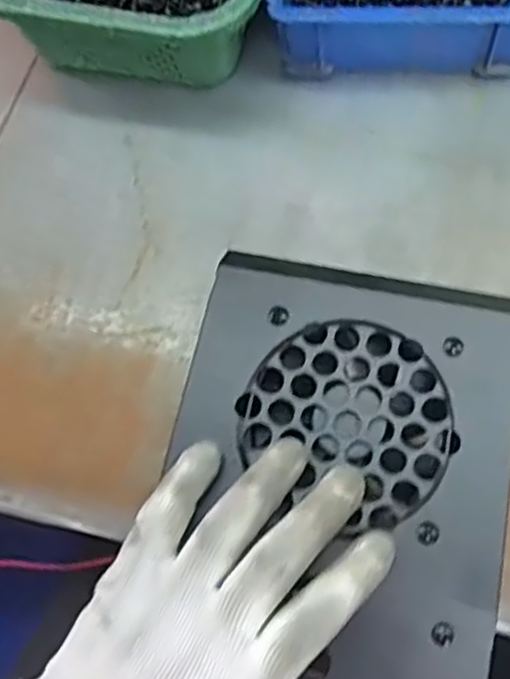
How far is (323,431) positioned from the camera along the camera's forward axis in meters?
0.33

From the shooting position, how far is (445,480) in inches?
12.24

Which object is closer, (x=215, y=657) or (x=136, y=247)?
(x=215, y=657)

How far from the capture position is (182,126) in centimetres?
41.5

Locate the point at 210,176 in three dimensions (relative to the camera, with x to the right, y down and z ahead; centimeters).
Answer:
(-2.2, -9.2, 40.4)

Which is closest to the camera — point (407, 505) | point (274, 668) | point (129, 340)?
point (274, 668)

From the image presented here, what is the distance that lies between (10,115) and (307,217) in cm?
17.9

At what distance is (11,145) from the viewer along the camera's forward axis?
42.3cm

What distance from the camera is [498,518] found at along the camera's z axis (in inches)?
12.00

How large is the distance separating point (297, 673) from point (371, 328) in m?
0.14

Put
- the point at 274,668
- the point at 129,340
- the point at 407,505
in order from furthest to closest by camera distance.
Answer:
the point at 129,340 → the point at 407,505 → the point at 274,668

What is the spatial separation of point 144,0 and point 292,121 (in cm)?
9.9

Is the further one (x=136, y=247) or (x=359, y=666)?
(x=136, y=247)

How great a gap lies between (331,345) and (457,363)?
0.192 feet

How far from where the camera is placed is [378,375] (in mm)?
326

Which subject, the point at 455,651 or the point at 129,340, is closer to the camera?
the point at 455,651

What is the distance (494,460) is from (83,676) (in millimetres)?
180

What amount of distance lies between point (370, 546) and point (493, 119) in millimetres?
242

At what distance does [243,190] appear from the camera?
399 mm

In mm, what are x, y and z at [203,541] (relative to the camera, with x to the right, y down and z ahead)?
(-17, 77, 299)

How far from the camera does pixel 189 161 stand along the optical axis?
0.41 m

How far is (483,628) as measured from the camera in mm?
296

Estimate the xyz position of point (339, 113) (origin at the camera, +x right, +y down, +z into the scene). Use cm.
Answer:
(4.9, -13.1, 40.1)
